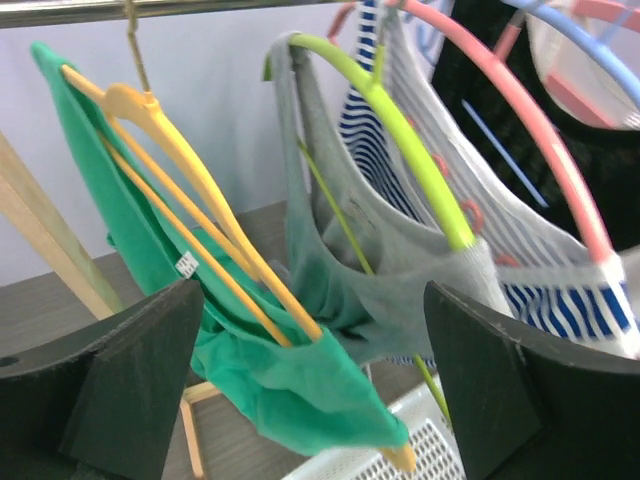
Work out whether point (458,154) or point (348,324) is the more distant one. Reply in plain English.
Point (348,324), it's more distant.

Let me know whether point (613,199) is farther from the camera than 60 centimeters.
no

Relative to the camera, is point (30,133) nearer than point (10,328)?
yes

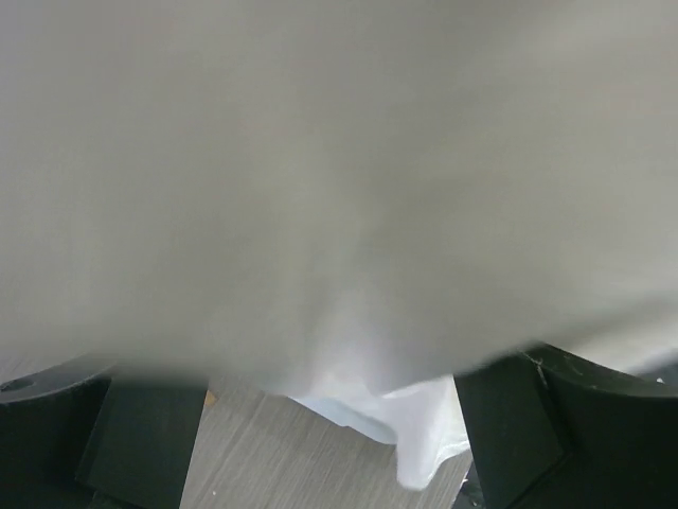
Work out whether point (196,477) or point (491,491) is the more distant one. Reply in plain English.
Point (196,477), it's more distant.

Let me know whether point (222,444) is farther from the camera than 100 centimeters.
no

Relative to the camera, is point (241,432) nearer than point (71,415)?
no

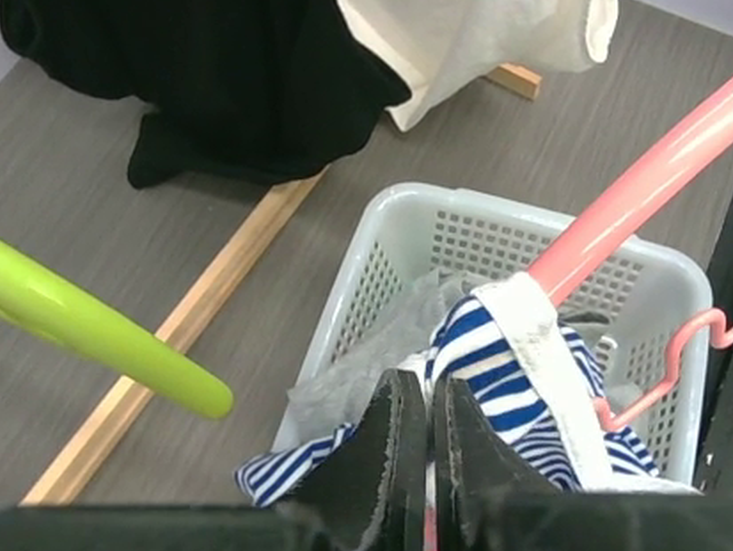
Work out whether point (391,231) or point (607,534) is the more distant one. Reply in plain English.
Point (391,231), it's more distant.

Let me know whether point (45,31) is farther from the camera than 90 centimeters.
no

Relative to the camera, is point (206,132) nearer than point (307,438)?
no

